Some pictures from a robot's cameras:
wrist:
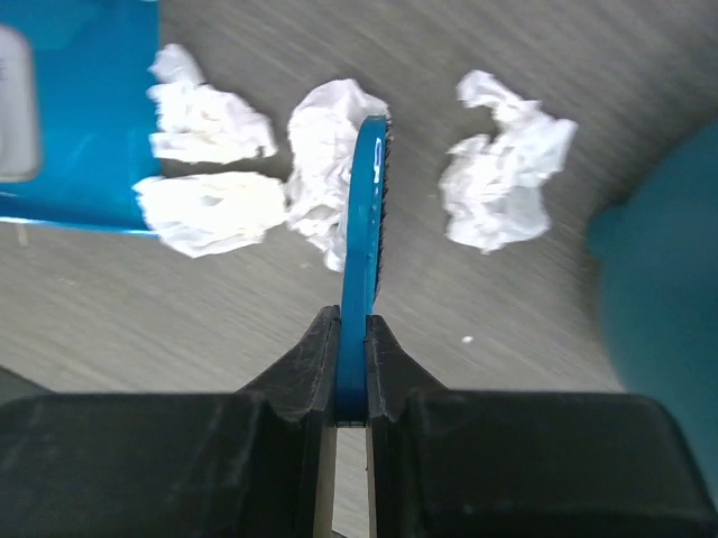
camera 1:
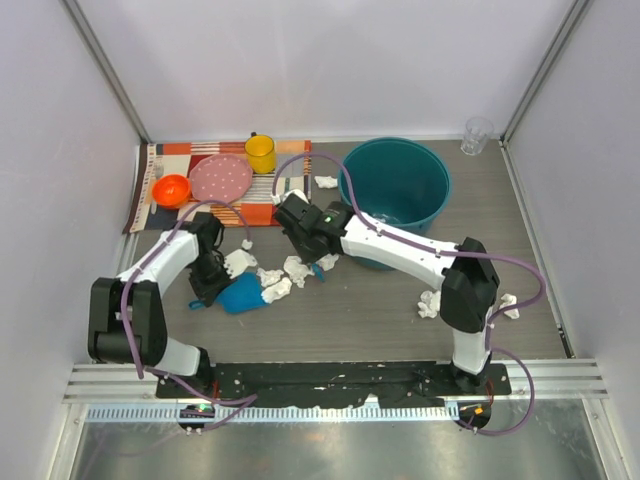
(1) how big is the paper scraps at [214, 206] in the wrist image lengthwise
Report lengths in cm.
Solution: 8.0
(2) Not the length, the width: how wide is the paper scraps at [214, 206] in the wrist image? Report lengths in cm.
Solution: 4.6
